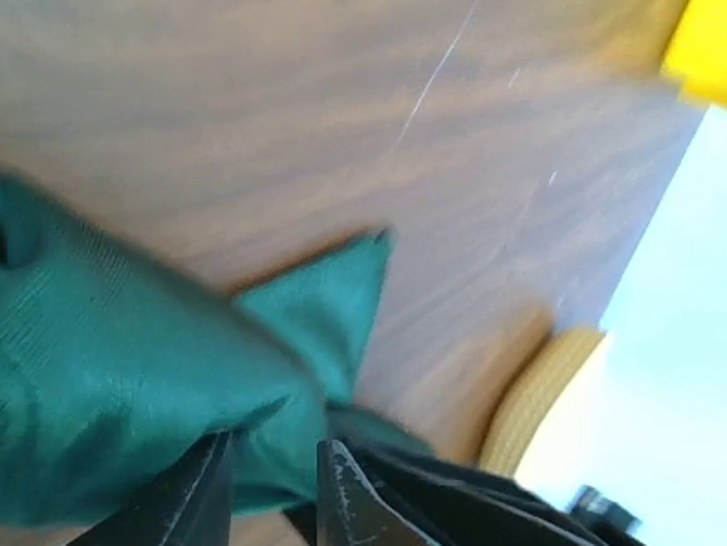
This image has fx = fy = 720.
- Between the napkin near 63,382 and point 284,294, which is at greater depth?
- I think point 284,294.
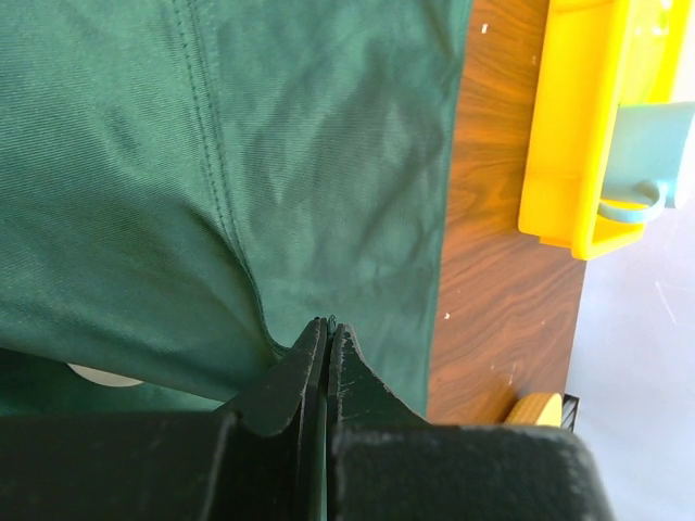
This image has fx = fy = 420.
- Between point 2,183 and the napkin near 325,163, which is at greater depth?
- I think the napkin near 325,163.
